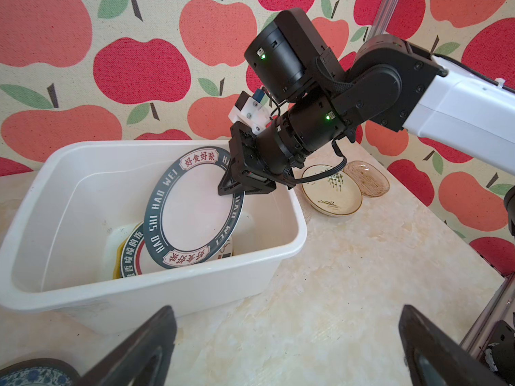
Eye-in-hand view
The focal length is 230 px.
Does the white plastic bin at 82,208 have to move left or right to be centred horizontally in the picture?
right
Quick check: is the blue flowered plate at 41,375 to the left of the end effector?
Yes
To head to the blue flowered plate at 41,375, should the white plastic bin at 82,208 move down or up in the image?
down
